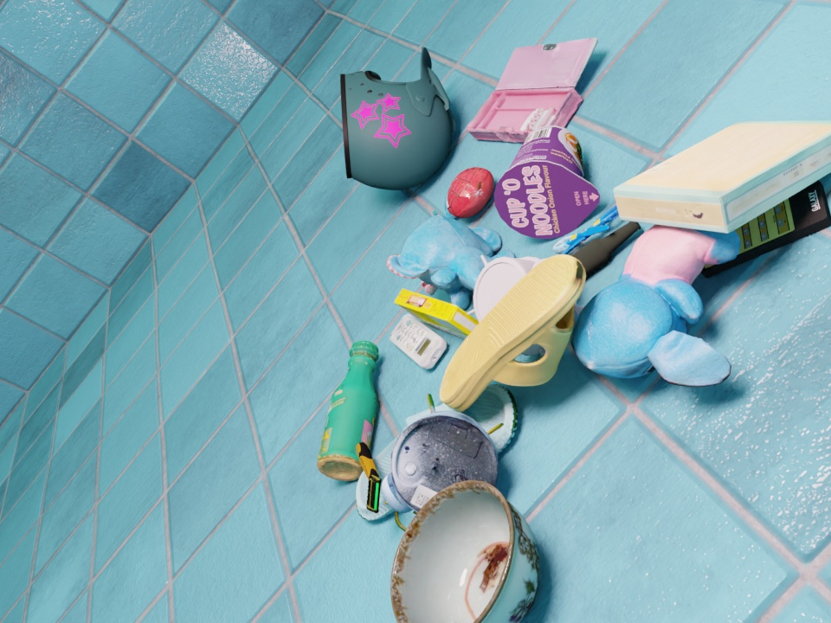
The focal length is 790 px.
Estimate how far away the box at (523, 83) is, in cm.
128.2
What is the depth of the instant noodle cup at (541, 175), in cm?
106.3
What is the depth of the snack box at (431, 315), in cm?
109.0
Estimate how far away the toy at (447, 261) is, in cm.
110.9
